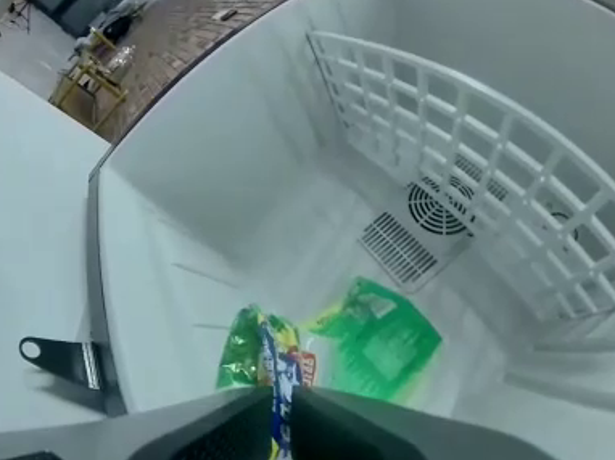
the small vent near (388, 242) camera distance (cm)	26.4
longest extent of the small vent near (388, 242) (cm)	8.6
